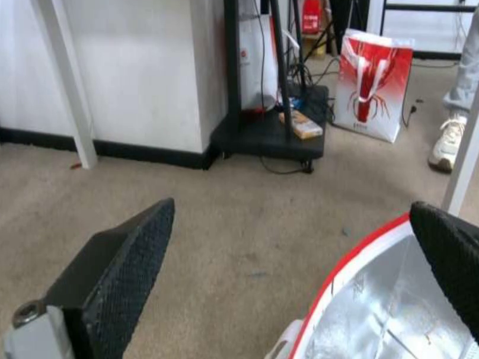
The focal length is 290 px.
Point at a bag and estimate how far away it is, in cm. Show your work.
Position in the image: (375, 61)
Edge pixels: (338, 79), (405, 91)
Size in pixels = sqrt((405 - 338)^2 + (91 - 79)^2) = 68 px
Physical size ≈ 27.5 cm
Distance from the camera = focal length * physical size / size in pixels = 290 * 27.5 / 68 = 117.3 cm
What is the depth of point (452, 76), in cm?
212.5
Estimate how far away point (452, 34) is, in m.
2.441
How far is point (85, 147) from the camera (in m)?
1.026
